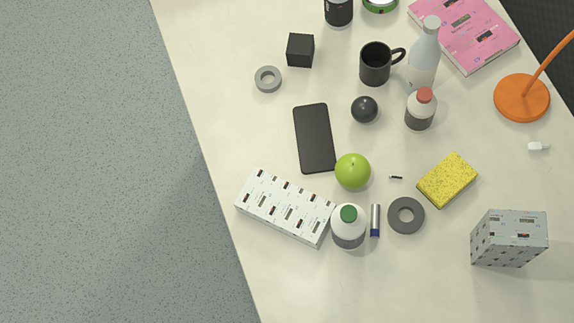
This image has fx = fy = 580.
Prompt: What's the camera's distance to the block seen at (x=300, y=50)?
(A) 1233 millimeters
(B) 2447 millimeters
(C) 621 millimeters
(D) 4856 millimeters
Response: A

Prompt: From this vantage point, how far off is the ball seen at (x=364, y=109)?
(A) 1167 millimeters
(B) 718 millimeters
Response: A

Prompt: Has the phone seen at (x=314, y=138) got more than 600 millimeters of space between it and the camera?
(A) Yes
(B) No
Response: A

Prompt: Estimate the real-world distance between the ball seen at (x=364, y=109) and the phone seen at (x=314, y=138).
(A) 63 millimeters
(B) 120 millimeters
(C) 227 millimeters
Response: B

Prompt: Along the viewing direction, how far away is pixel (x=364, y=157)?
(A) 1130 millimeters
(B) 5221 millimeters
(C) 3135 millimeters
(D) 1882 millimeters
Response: A

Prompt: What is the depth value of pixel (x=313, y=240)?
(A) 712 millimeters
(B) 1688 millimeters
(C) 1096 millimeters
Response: C

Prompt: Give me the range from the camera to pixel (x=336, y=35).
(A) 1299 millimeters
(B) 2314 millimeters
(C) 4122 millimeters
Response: A

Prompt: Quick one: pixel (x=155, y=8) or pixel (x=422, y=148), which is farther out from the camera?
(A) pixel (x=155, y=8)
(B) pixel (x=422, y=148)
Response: A

